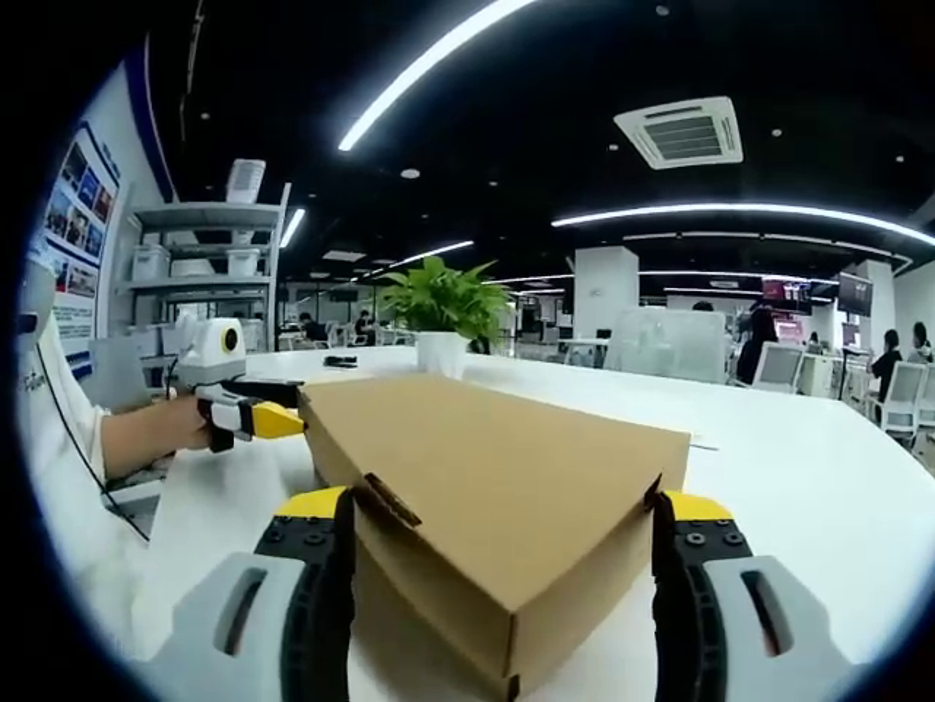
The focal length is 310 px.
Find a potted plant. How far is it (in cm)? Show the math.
Location: (443, 303)
Endpoints: (414, 330), (502, 288)
Apparent size = √((502 - 414)² + (330 - 288)²) = 98 px
Physical size ≈ 26.9 cm
Distance from the camera = focal length · physical size / apparent size = 310 · 26.9 / 98 = 85.1 cm
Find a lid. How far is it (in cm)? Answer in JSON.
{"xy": [512, 483], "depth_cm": 11.5}
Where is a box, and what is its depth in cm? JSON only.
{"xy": [504, 519], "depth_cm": 9.2}
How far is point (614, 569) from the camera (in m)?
0.092
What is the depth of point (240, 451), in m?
0.283
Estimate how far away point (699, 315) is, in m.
0.933
